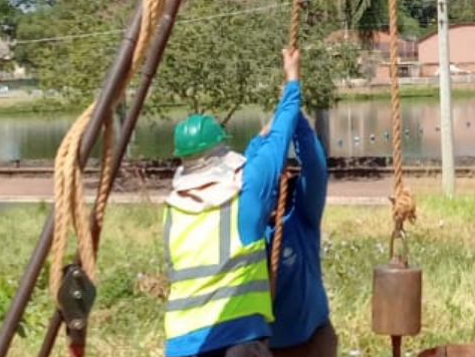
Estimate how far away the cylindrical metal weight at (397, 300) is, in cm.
412.9
